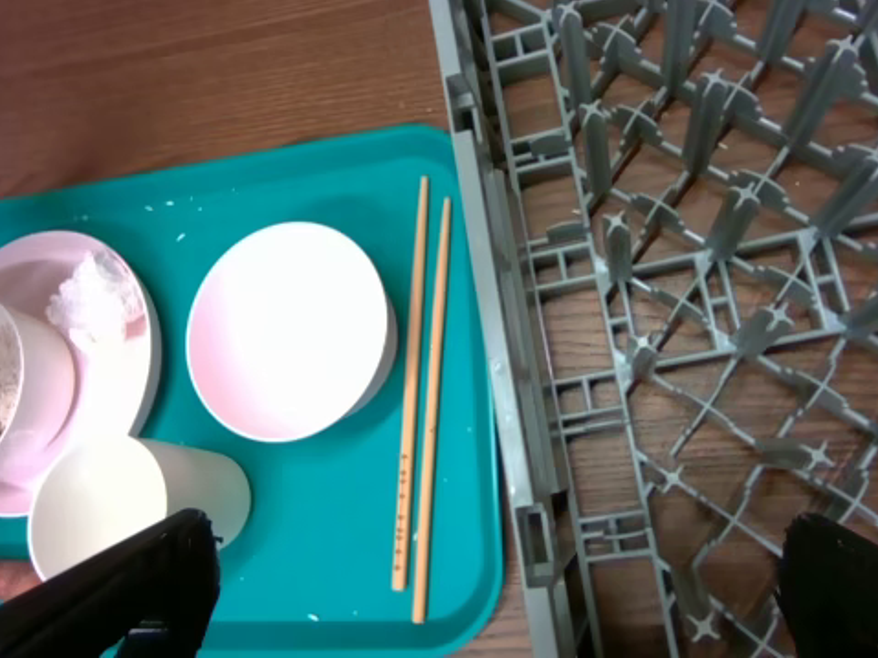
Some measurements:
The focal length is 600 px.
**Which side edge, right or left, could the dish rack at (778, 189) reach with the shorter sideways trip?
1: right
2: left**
1: right

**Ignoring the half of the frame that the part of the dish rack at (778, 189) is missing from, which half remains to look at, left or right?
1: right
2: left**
1: right

